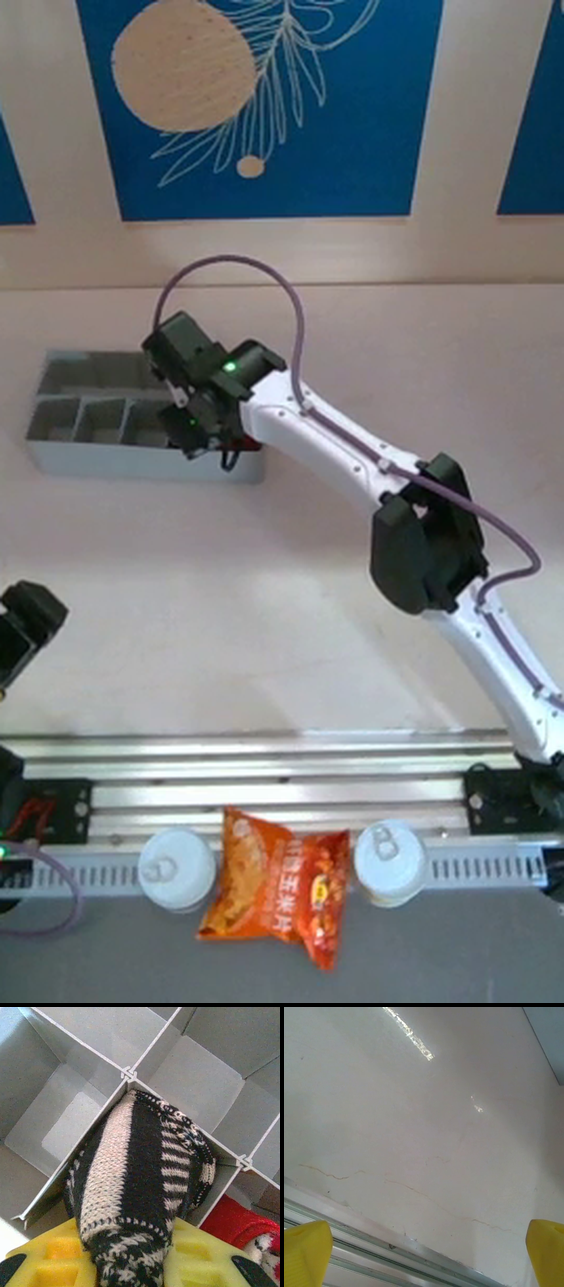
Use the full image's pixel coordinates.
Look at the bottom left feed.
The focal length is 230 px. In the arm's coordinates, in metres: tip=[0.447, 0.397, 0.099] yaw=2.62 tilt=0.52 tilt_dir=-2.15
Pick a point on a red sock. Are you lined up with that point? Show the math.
Red sock: at (234, 1223)
Spot straight below the gripper: (128, 1228)
Offset right in the image ≈ 0.044 m
Offset up in the image ≈ 0.002 m
Image right, in the arm's axes = (cos(yaw), sin(yaw)) = (cos(2.62), sin(2.62)) = (-0.867, 0.498)
Image up, in the arm's axes = (-sin(yaw), cos(yaw)) = (-0.498, -0.867)
Move = offset right * image right + offset up * image up = 0.044 * (-0.867, 0.498) + 0.002 * (-0.498, -0.867) = (-0.039, 0.020) m
Goal = tip + move = (0.447, 0.397) + (-0.039, 0.020) = (0.408, 0.417) m
Length of the move = sqrt((-0.039)^2 + 0.020^2) = 0.044 m
Lined up (within 0.02 m)? 0.044 >= 0.02, so no
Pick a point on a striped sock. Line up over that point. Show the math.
Striped sock: at (138, 1182)
Spot straight below the gripper: (128, 1228)
Offset right in the image ≈ 0.001 m
Offset up in the image ≈ 0.022 m
Image right, in the arm's axes = (cos(yaw), sin(yaw)) = (cos(2.62), sin(2.62)) = (-0.867, 0.498)
Image up, in the arm's axes = (-sin(yaw), cos(yaw)) = (-0.498, -0.867)
Move = offset right * image right + offset up * image up = 0.001 * (-0.867, 0.498) + 0.022 * (-0.498, -0.867) = (-0.012, -0.019) m
Goal = tip + move = (0.447, 0.397) + (-0.012, -0.019) = (0.435, 0.378) m
Length of the move = sqrt((-0.012)^2 + (-0.019)^2) = 0.022 m
Lined up already (within 0.02 m)? 0.022 >= 0.02, so no
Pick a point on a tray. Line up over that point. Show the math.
Tray: at (27, 1083)
Spot straight below the gripper: (128, 1228)
Offset right in the image ≈ -0.065 m
Offset up in the image ≈ 0.078 m
Image right, in the arm's axes = (cos(yaw), sin(yaw)) = (cos(2.62), sin(2.62)) = (-0.867, 0.498)
Image up, in the arm's axes = (-sin(yaw), cos(yaw)) = (-0.498, -0.867)
Move = offset right * image right + offset up * image up = -0.065 * (-0.867, 0.498) + 0.078 * (-0.498, -0.867) = (0.018, -0.100) m
Goal = tip + move = (0.447, 0.397) + (0.018, -0.100) = (0.465, 0.297) m
Length of the move = sqrt(0.018^2 + (-0.100)^2) = 0.102 m
Lined up already (within 0.02 m)? 0.102 >= 0.02, so no
